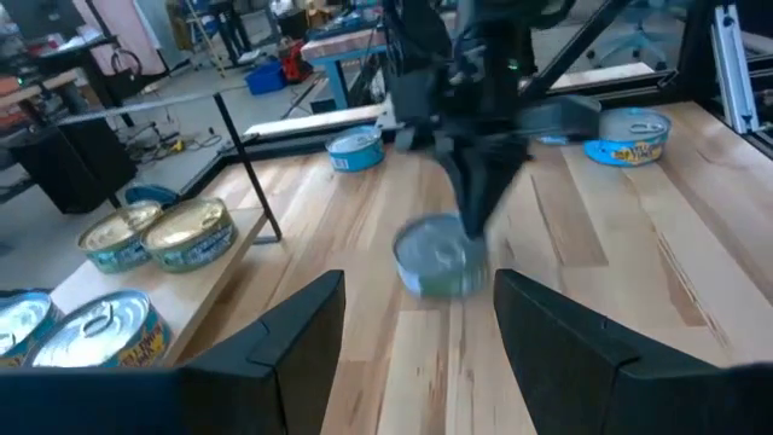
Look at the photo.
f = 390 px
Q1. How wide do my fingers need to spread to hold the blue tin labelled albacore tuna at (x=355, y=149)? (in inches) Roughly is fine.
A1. 3

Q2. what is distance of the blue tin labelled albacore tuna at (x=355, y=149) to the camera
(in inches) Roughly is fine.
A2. 22

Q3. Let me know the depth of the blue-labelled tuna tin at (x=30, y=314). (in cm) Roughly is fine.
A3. 31

